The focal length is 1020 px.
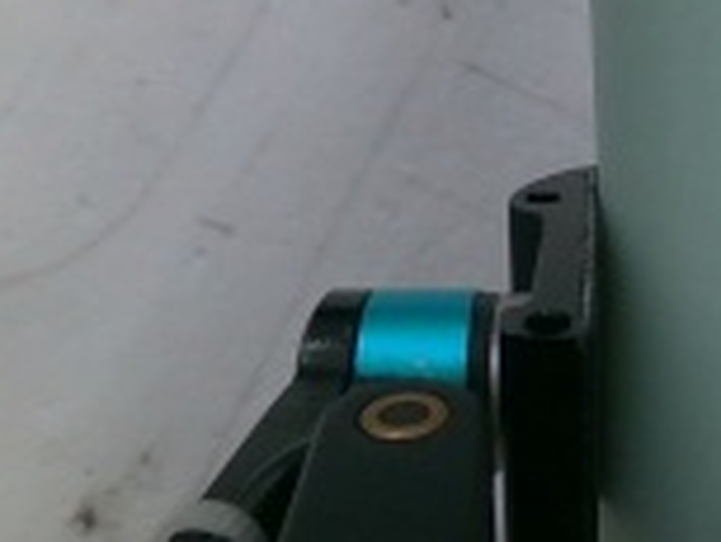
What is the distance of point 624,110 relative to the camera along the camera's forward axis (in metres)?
0.085

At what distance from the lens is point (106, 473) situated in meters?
0.148

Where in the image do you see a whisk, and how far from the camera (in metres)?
[718, 115], 0.079 metres

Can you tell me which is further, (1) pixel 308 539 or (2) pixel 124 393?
(2) pixel 124 393

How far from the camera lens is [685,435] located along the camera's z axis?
0.277ft

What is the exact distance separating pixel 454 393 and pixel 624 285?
0.022 m

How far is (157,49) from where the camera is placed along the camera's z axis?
0.521 feet

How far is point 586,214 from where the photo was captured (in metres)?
0.091

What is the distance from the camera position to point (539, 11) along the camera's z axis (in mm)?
153

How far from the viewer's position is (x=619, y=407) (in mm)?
88

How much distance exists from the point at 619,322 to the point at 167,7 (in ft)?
0.323

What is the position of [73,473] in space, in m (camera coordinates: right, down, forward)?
(-0.036, 0.026, 0.149)

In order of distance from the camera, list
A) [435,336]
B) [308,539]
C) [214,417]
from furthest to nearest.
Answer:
[214,417] → [435,336] → [308,539]

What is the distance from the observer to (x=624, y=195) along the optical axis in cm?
8.7

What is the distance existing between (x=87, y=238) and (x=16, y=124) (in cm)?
2.0

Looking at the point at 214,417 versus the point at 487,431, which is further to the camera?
the point at 214,417

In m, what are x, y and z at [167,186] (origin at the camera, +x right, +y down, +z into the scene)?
(-0.026, -0.012, 0.155)
